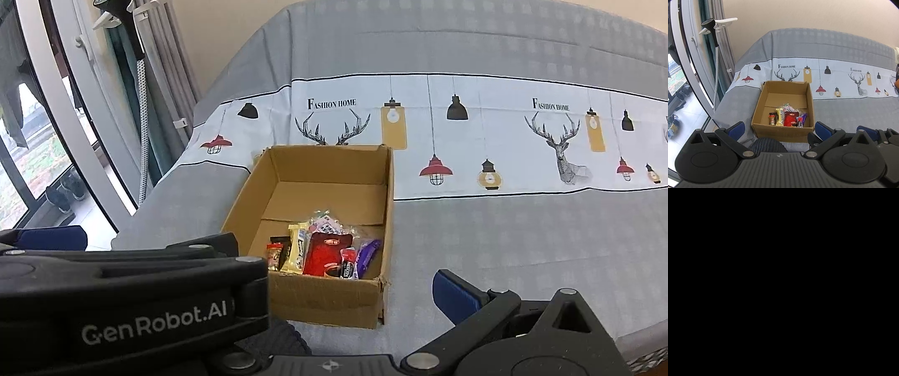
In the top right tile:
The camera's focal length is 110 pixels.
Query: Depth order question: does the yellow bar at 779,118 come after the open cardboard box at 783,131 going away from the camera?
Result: yes
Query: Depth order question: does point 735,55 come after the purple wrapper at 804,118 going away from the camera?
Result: yes
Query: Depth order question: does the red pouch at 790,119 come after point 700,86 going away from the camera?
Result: no
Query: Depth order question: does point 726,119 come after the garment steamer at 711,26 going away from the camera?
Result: no
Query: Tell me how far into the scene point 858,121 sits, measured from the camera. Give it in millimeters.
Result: 559 millimeters
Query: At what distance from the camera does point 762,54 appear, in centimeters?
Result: 84.1 centimeters
